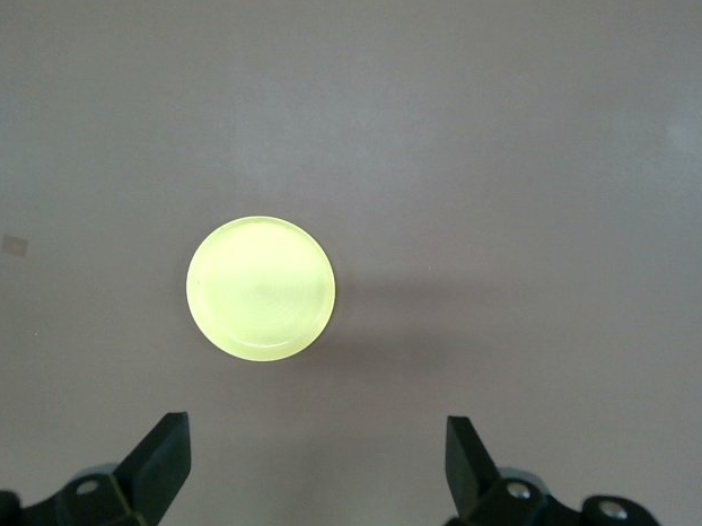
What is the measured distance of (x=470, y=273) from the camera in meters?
0.567

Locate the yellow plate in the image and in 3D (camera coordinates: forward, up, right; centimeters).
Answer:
(261,287), at (56.0, -3.1, -11.5)

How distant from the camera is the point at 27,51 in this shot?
517mm

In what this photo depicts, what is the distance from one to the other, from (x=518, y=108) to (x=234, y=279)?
16.37 inches

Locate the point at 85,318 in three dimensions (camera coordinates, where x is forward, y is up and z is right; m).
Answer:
(0.562, -0.073, -0.345)

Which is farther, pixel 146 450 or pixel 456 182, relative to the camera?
pixel 456 182

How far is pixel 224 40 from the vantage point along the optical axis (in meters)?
0.521

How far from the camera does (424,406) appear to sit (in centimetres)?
59.0

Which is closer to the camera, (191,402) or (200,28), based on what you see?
(200,28)

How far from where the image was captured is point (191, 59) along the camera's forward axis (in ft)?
1.716

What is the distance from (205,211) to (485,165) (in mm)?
357

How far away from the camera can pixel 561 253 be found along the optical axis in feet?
1.860

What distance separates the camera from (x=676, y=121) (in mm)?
548

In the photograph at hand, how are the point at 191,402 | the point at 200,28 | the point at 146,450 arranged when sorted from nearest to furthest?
the point at 146,450
the point at 200,28
the point at 191,402

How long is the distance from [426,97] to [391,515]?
0.566m

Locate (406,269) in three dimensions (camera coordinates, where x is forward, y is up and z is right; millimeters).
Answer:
(565, -8, 72)

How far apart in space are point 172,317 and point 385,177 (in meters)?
0.329

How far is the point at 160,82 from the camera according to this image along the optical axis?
526 millimetres
